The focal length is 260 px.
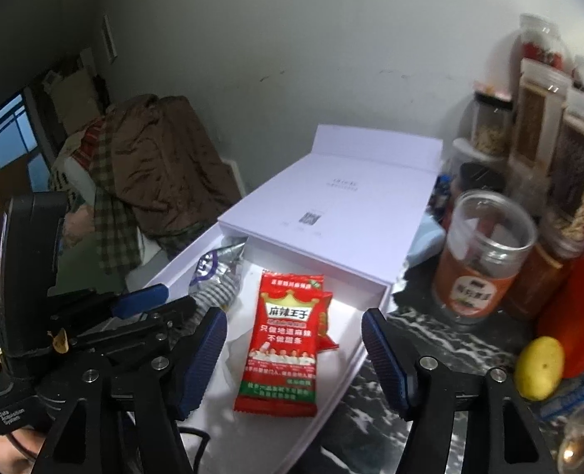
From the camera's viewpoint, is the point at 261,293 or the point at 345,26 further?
the point at 345,26

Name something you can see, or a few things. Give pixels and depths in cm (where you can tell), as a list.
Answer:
- yellow fruit [539, 369]
- box floor [341, 333]: 23.2 cm
- dark marble counter [424, 325]: 22.3 cm
- red snack packet [285, 342]: 18.8 cm

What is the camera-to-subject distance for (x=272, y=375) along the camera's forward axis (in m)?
0.166

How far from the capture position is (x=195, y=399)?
0.225 ft

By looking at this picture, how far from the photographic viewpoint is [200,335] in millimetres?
90

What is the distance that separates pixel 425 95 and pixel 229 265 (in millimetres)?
373

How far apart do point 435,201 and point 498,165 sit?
112mm

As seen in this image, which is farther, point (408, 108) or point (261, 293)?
point (408, 108)

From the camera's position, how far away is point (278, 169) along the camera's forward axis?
694 mm

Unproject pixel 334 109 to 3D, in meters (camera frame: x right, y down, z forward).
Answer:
(0.082, -0.250, 0.452)

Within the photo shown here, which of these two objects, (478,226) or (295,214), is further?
(295,214)

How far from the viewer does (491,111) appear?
217 mm

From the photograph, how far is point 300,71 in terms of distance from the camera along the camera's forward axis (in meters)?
0.442

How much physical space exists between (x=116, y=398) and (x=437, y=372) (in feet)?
0.342

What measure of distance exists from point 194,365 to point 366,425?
0.172 m

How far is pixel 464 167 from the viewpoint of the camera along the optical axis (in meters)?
0.234

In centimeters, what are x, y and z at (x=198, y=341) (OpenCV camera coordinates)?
(-3.6, 3.9, 8.7)

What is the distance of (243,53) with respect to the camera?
50.1 cm
